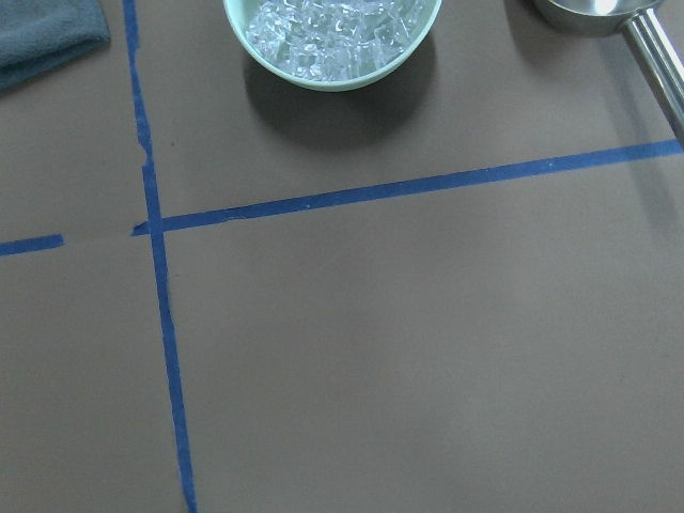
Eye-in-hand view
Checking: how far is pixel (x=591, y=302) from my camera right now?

about 33.5 cm

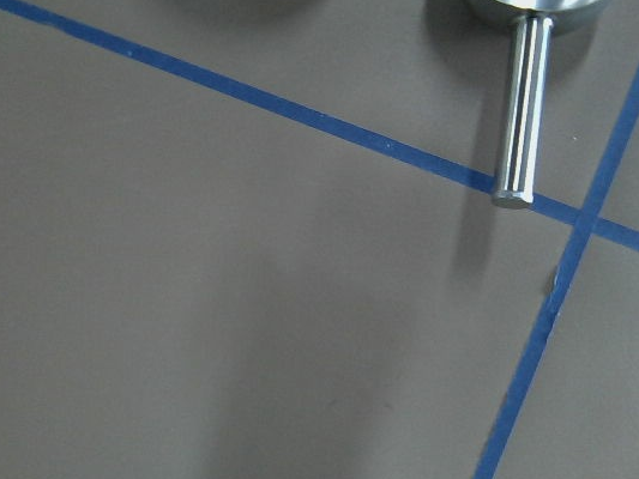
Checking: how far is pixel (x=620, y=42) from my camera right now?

about 30.8 cm

